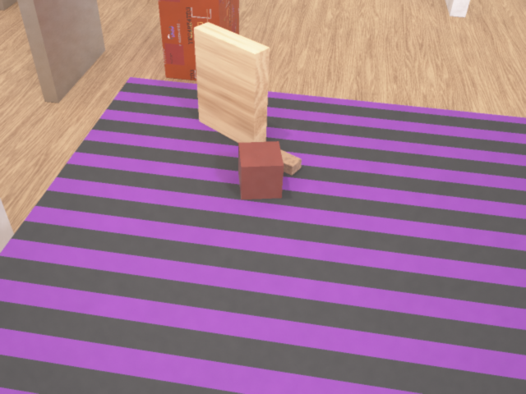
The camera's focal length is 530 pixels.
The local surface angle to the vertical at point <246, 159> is 90°.
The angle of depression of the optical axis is 40°.
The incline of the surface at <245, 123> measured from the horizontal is 90°.
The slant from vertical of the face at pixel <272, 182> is 0°.
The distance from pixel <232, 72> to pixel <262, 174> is 124 mm.
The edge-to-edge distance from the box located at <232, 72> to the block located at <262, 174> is 42 mm.
